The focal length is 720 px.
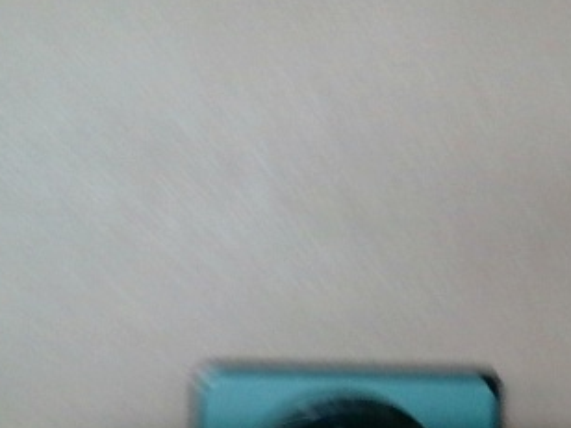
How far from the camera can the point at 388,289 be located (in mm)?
176

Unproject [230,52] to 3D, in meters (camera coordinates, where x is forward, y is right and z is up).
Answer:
(0.187, -0.013, 0.040)

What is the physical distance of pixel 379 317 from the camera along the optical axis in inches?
6.87

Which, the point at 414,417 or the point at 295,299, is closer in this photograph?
the point at 414,417

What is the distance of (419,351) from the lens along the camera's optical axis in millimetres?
173

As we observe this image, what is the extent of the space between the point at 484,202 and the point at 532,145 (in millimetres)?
19

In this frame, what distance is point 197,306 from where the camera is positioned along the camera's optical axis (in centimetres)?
17.8

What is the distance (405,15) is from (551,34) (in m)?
0.037

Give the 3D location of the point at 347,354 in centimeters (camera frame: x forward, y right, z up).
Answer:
(17.3, 1.5, -3.5)

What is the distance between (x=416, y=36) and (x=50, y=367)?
0.123m

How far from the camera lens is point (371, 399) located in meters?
0.148

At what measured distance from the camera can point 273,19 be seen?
0.614 ft

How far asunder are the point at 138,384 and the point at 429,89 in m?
0.103

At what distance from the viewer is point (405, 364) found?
6.77 inches

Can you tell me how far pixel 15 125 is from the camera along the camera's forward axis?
18.7 cm

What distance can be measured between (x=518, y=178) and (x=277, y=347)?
0.240 ft

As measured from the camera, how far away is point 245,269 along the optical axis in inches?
7.02

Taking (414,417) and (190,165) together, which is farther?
(190,165)

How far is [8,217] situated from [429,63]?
11.2cm

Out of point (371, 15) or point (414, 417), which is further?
point (371, 15)

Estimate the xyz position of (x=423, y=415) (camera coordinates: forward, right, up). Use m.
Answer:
(0.148, 0.029, -0.043)
